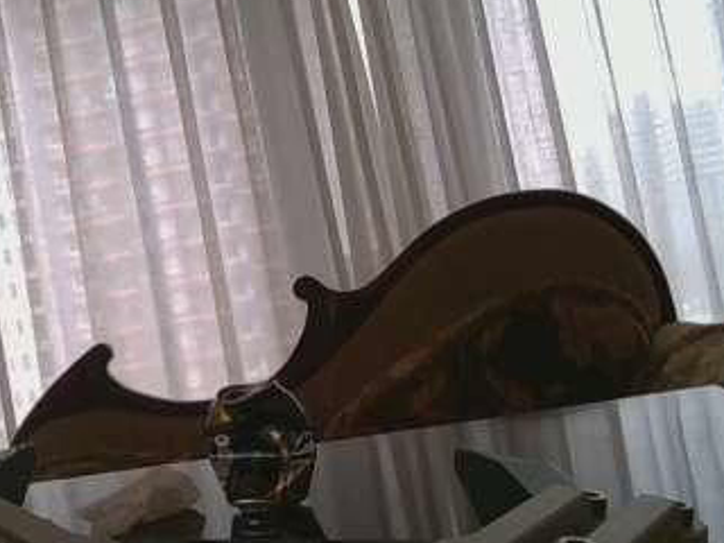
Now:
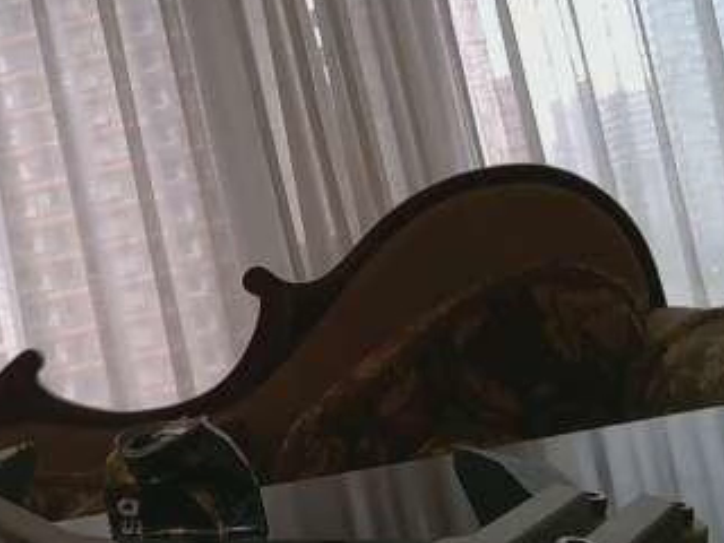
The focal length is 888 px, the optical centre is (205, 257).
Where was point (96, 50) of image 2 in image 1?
[162, 73]
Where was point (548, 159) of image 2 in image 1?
[577, 182]
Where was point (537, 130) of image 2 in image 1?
[569, 154]
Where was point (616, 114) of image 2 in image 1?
[643, 141]
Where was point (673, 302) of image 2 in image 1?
[686, 317]
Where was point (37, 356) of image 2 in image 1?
[108, 350]
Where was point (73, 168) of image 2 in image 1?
[139, 180]
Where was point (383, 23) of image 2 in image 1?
[427, 53]
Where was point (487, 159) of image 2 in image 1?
[520, 180]
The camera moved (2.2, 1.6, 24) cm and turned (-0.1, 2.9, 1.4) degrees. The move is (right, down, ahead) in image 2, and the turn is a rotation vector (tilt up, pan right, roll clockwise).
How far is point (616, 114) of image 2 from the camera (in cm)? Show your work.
Match in image 1: (643, 141)
Lens distortion: small
Corrected for the turn = (643, 141) rotated by (0.1, -2.9, -1.4) degrees = (586, 132)
Shift in x = 586 - 616 = -30 px
Pixels from centre = 586 - 205 = 381 px
Depth = (focal length * move right - pixels from centre * move ahead) / shift = (888 * 2.2 - 381 * 24) / (-30) = (1953.6 - 9144) / (-30) = -7190.4 / (-30) = 239.7 cm
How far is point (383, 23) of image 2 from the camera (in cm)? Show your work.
Match in image 1: (427, 53)
Lens distortion: small
Corrected for the turn = (427, 53) rotated by (0.1, -2.9, -1.4) degrees = (375, 49)
Shift in y = 49 - 23 = 26 px
Pixels from centre = 49 - 257 = -208 px
Depth = (focal length * move down - pixels from centre * move ahead) / shift = (888 * 1.6 - (-208) * 24) / 26 = (1420.8 - (-4992)) / 26 = 6412.8 / 26 = 246.6 cm
